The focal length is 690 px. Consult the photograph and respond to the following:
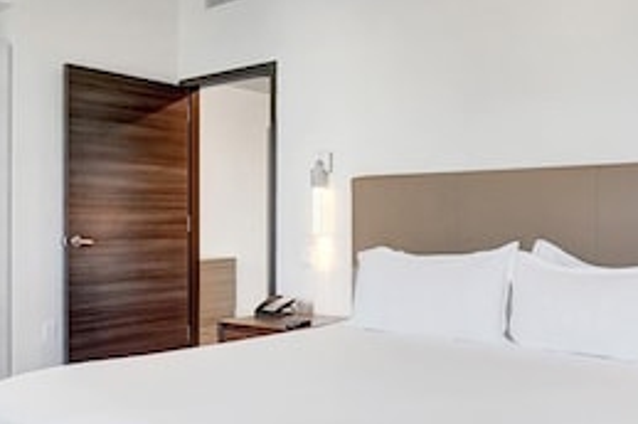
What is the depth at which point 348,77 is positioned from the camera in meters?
3.94

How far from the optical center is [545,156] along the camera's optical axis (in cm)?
309

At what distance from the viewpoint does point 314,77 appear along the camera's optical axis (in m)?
4.12

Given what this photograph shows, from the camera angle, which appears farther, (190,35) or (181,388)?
(190,35)

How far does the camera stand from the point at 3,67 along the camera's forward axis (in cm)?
432

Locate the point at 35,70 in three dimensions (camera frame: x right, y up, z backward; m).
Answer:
(-1.69, 0.85, -4.45)

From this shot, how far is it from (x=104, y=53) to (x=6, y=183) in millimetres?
1059

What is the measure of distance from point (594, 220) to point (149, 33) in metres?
3.37

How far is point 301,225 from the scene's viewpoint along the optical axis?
421 centimetres

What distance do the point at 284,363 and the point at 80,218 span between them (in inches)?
102

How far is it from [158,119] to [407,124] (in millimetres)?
2033

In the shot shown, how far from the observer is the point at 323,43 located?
408cm

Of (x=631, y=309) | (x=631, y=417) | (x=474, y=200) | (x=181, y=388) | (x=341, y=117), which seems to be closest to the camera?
(x=631, y=417)

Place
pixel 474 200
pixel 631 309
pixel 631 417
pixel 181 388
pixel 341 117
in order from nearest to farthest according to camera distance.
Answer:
pixel 631 417, pixel 181 388, pixel 631 309, pixel 474 200, pixel 341 117

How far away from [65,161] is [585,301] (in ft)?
10.8

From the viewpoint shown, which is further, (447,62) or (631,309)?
(447,62)

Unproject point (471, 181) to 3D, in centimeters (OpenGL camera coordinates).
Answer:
(74, 14, -327)

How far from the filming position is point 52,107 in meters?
4.52

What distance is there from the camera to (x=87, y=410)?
5.84 feet

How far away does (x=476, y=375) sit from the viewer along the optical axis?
85.3 inches

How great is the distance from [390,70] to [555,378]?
6.90ft

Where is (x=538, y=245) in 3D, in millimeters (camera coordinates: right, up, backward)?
(950, -146, -2904)

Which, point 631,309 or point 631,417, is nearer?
point 631,417
